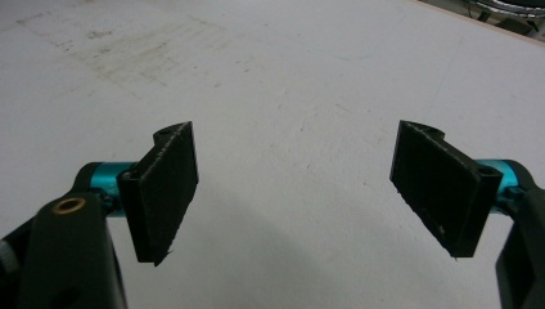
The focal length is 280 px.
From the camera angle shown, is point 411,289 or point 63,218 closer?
point 63,218

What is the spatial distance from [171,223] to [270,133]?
0.401 feet

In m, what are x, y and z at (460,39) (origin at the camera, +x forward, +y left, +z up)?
(0.320, -0.218, 0.133)

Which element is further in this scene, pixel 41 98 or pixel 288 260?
pixel 41 98

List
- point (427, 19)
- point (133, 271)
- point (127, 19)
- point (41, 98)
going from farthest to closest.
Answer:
point (427, 19), point (127, 19), point (41, 98), point (133, 271)

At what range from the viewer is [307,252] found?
0.484 feet

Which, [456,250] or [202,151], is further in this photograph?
[202,151]

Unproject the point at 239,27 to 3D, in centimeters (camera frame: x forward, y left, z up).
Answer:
(29.1, 3.4, 13.2)

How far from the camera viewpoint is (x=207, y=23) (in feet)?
0.952

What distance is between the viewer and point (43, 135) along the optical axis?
18.0 centimetres

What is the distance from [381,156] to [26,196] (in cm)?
21.7

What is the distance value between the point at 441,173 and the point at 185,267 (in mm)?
119

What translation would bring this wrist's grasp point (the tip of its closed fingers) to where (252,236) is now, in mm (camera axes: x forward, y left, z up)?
(39, 19, -38)

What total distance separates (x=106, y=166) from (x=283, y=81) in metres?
0.178

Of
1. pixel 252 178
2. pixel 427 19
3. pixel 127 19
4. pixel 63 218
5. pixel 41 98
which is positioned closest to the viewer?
pixel 63 218

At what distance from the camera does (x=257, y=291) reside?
13.3cm

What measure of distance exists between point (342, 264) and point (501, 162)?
0.290 ft

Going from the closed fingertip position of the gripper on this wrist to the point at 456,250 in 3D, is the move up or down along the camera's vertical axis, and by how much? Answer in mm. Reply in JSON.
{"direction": "down", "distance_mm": 21}

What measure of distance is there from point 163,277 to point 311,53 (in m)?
0.227

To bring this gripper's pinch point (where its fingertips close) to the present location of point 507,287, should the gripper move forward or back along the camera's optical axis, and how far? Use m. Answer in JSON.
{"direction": "back", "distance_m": 0.044}

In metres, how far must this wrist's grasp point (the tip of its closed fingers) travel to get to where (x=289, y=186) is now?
0.062

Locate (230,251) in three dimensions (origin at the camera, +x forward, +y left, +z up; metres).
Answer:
(0.145, 0.021, -0.051)

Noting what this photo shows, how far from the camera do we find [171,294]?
129 millimetres

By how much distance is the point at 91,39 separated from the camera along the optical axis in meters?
0.255

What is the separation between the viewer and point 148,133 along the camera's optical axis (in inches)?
7.46

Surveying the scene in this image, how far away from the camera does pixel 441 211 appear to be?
0.280 ft

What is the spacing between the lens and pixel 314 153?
191 mm
